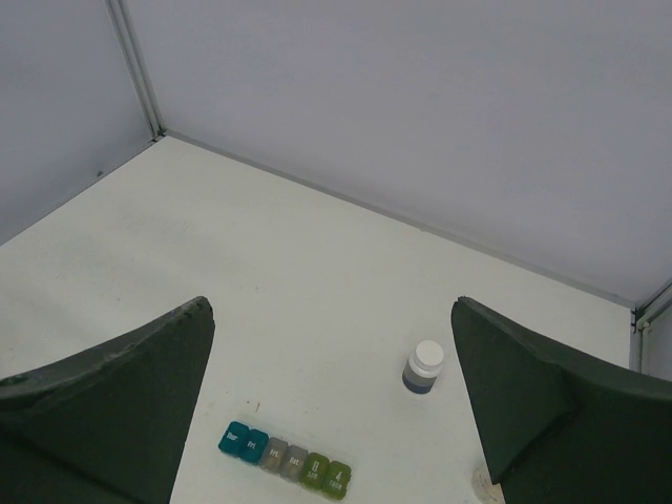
farther target (point (119, 206), point (415, 109)) - Point (119, 206)
depth at point (596, 225) - 28 in
lens-to-point (418, 258) distance - 31 in
depth to point (444, 77) - 26 in
distance camera to point (584, 70) - 22 in
point (565, 233) depth from viewpoint - 29 in
